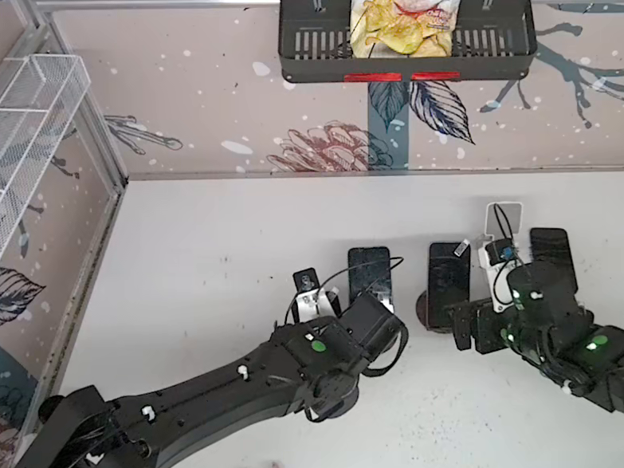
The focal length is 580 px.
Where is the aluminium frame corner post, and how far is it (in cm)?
(92, 114), 114.4 cm
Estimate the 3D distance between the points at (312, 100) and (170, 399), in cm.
76.8
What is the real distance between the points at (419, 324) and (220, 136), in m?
0.575
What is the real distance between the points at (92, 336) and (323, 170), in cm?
56.0
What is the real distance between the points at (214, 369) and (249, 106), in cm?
73.5
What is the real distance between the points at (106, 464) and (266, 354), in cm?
18.4
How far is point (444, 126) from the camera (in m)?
1.204
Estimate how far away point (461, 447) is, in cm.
86.7
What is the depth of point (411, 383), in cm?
93.3
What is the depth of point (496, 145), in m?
1.235
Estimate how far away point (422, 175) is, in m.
1.275
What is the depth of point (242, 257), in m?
1.102
